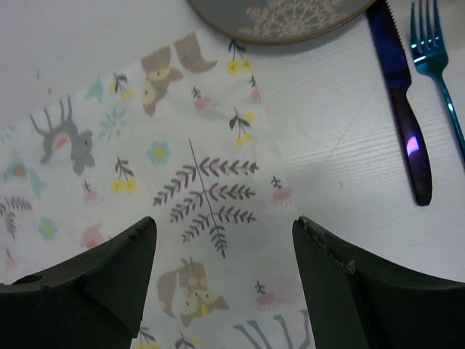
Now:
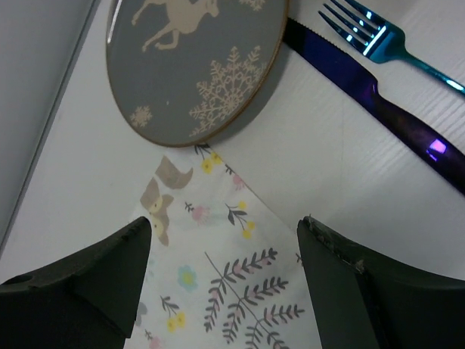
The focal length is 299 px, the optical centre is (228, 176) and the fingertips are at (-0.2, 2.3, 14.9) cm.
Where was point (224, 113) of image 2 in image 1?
[283, 32]
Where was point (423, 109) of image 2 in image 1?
[426, 121]
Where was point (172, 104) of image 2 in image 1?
out of view
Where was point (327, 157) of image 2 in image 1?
[340, 116]
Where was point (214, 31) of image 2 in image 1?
out of view
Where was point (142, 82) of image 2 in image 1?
out of view
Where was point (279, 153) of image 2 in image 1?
[305, 93]
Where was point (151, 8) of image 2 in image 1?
out of view
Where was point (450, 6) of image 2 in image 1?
out of view
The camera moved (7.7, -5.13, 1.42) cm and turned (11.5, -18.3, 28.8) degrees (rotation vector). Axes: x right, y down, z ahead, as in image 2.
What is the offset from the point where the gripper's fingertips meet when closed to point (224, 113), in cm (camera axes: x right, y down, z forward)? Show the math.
Same point in image 1: (283, 32)
Lens distortion: small
With the camera's turn undone = (283, 32) rotated by (-11.5, 18.3, -28.8) degrees = (313, 59)
Disparity in x = 313 - 224 = 89 px
Pixels from centre = 313 - 228 = 85 px
Depth = (focal length × move right - pixels from centre × move ahead) / disparity = (299 × 7.7 - 85 × 1.42) / 89 = (2302.3 - 120.7) / 89 = 2181.6 / 89 = 24.5 cm
Right of the camera = (x - centre x) × depth / focal length = (224 - 228) × 24.5 / 299 = -0.3 cm
Down from the camera = (y - centre y) × depth / focal length = (113 - 176) × 24.5 / 299 = -5.2 cm
From the fingertips = (right, down, depth) - fingertips = (-0.3, -5.2, 24.5) - (-0.2, 2.3, 14.9) = (-0.1, -7.5, 9.6) cm
Would the fingertips close on that exact spot? no
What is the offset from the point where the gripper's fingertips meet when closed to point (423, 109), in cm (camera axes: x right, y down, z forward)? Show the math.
Same point in image 1: (426, 121)
Lens distortion: small
With the camera's turn undone = (426, 121) rotated by (-11.5, 18.3, -28.8) degrees = (527, 37)
Disparity in x = 527 - 423 = 104 px
Pixels from centre = 527 - 228 = 299 px
Depth = (focal length × move right - pixels from centre × move ahead) / disparity = (299 × 7.7 - 299 × 1.42) / 104 = (2302.3 - 424.58) / 104 = 1877.72 / 104 = 18.1 cm
Right of the camera ≈ 12.0 cm
Down from the camera ≈ -4.2 cm
From the fingertips = (right, down, depth) - fingertips = (12.0, -4.2, 18.1) - (-0.2, 2.3, 14.9) = (12.2, -6.5, 3.2) cm
Would the fingertips close on that exact spot? no
